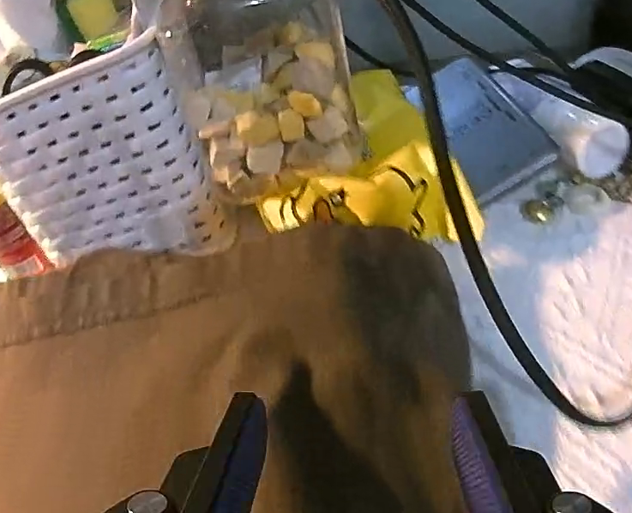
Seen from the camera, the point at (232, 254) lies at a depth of 20 cm.
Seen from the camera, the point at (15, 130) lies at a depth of 18 cm.
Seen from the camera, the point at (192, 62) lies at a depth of 18 cm.
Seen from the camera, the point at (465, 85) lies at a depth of 27 cm.
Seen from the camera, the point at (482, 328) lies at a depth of 20 cm.
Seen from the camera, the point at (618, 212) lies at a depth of 22 cm.
